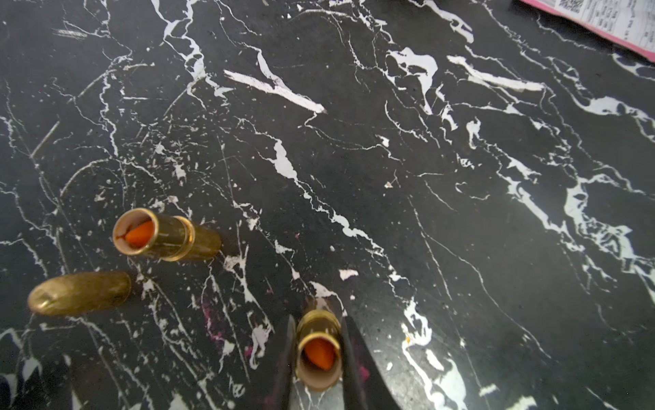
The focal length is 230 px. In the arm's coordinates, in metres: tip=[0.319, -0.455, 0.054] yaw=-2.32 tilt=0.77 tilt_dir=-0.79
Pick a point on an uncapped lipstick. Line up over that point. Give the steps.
Uncapped lipstick: pixel (319, 349)
Spot straight below the gripper: (320, 329)
Error right in the image ≈ -0.001 m
Error up in the image ≈ -0.004 m
Image right, in the arm's axes = (cos(yaw), sin(yaw)) = (cos(-2.32), sin(-2.32)) = (-0.681, -0.732)
Image up, in the arm's axes = (-sin(yaw), cos(yaw)) = (0.732, -0.681)
Move = error right · image right + error up · image up = -0.001 · (-0.681, -0.732) + (-0.004) · (0.732, -0.681) = (-0.002, 0.003) m
Goal = tip + move = (0.319, -0.455) + (-0.002, 0.003) = (0.317, -0.452) m
Length of the move = √((-0.002)² + 0.003²) = 0.004 m
Lined up before moving (within 0.02 m)? 0.004 < 0.02, so yes
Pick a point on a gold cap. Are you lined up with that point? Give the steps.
Gold cap: pixel (79, 292)
Spot straight below the gripper: (320, 329)
Error right in the image ≈ -0.113 m
Error up in the image ≈ 0.013 m
Image right, in the arm's axes = (cos(yaw), sin(yaw)) = (cos(-2.32), sin(-2.32)) = (-0.681, -0.732)
Image up, in the arm's axes = (-sin(yaw), cos(yaw)) = (0.732, -0.681)
Move = error right · image right + error up · image up = -0.113 · (-0.681, -0.732) + 0.013 · (0.732, -0.681) = (0.086, 0.074) m
Goal = tip + move = (0.319, -0.455) + (0.086, 0.074) = (0.405, -0.381) m
Length of the move = √(0.086² + 0.074²) = 0.113 m
Lined up (within 0.02 m)? 0.113 ≥ 0.02, so no
